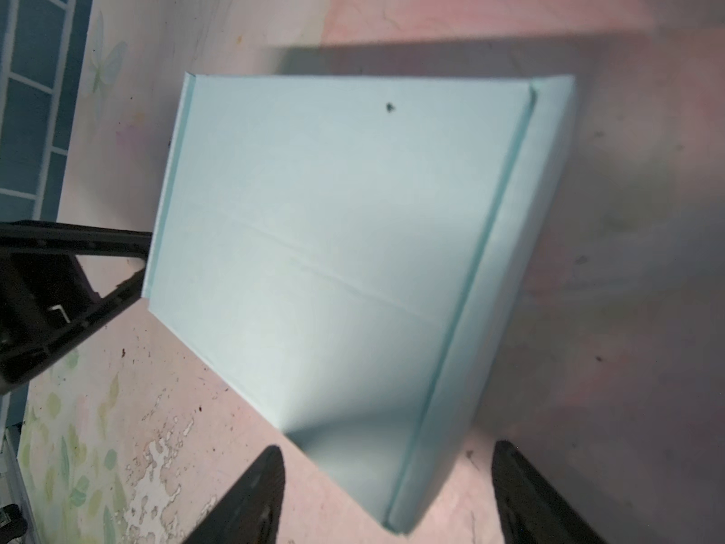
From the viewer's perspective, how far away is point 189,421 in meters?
0.206

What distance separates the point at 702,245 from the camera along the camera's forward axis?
0.074 m

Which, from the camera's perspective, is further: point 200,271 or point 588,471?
point 200,271

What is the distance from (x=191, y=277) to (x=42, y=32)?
47.6 centimetres

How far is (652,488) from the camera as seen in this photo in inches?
2.94

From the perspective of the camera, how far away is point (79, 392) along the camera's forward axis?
32.6 cm

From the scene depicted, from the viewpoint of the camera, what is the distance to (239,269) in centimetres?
12.1

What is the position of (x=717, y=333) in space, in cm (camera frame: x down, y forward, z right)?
(1.4, 7.1, 9.0)

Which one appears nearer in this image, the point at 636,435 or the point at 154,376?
the point at 636,435

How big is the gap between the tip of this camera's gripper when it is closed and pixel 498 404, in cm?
4.2

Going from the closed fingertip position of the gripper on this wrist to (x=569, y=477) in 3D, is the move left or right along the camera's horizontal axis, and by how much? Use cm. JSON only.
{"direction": "right", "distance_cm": 5.6}

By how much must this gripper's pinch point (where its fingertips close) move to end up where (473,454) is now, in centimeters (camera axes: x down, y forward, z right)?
(0.5, 1.0, 3.3)

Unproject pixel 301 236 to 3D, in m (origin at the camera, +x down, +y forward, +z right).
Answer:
(-0.010, 0.103, -0.020)

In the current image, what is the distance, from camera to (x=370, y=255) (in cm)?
8.6

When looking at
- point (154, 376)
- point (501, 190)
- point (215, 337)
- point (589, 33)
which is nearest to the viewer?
point (501, 190)

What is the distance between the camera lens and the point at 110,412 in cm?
28.0

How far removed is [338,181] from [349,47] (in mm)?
91

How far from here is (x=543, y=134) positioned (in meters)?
0.063

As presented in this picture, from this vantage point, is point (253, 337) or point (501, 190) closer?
point (501, 190)

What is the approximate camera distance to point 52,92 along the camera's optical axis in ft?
1.375

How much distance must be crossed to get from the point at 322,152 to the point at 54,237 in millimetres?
136

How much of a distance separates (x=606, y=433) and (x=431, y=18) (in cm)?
15.1

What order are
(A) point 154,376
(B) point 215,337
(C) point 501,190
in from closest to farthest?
(C) point 501,190
(B) point 215,337
(A) point 154,376

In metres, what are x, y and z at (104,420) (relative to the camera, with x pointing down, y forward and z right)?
(0.125, 0.287, -0.230)

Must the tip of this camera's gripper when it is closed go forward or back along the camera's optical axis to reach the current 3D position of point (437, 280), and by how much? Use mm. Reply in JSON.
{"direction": "back", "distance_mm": 18}

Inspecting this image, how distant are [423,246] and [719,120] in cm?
8.3
